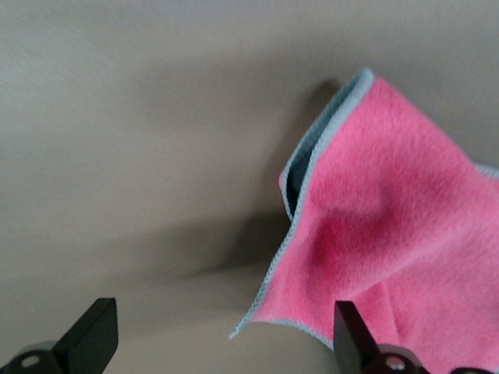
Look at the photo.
> Left/right offset of the soft pink cloth towel at x=404, y=239 with respect to the end effector (cm)?
That's 8.5 centimeters right.
> Range to the soft pink cloth towel at x=404, y=239 (cm)?
Close to 18.2 centimeters.
> Please report the up or down distance, in the wrist camera image, between the gripper's pointing line and the soft pink cloth towel at x=404, y=239. In cm, please.
Go 2.5 centimeters up.
